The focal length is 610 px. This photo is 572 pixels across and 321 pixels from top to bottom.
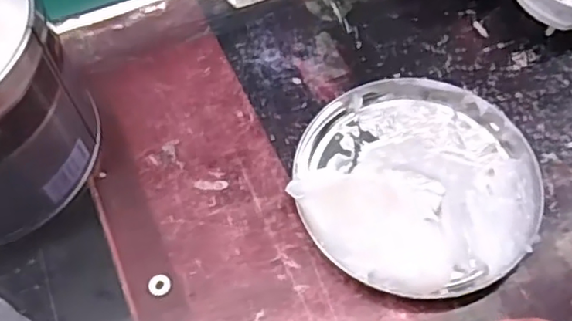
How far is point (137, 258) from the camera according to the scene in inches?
12.47

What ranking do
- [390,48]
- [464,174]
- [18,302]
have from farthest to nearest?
[390,48] > [464,174] > [18,302]

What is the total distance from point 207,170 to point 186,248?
0.157 ft

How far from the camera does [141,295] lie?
30.7 centimetres

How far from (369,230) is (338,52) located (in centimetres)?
13.1

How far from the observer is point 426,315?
0.302 metres

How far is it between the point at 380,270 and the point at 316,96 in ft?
0.388

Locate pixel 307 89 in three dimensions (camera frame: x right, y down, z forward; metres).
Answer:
(0.013, -0.043, 0.371)

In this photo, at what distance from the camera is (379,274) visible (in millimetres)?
300

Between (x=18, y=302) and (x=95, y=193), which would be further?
(x=95, y=193)

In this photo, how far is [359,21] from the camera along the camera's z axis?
15.59 inches

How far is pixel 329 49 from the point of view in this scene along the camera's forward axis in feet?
1.265

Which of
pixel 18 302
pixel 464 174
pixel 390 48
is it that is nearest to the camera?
pixel 18 302

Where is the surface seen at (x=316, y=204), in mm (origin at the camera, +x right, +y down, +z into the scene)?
(16, 22, 310)

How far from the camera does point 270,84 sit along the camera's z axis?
374 mm

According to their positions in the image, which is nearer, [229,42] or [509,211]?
[509,211]

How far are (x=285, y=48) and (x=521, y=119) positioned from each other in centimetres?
14.9

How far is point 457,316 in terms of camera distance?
300 millimetres

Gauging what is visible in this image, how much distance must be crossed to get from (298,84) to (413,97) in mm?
70

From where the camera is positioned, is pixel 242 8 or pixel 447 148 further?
pixel 242 8

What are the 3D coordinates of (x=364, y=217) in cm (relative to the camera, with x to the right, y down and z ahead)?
(3.9, 2.8, 30.5)

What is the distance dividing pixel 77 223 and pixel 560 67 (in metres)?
0.299

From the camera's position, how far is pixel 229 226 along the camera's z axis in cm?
32.6
